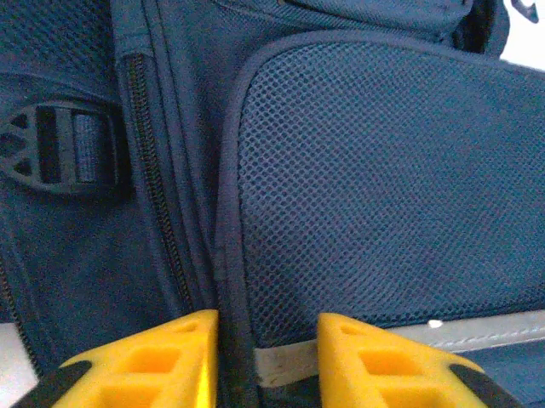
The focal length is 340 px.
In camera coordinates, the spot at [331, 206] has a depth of ten centimetres.
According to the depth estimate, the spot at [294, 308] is nine centimetres from the camera.
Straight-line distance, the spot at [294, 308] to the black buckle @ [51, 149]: nine centimetres.
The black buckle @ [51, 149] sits eleven centimetres from the camera.
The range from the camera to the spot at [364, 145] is eleven centimetres.
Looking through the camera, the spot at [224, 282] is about nine centimetres away.
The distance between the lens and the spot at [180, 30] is eleven centimetres.
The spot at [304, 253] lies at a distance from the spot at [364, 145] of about four centimetres.
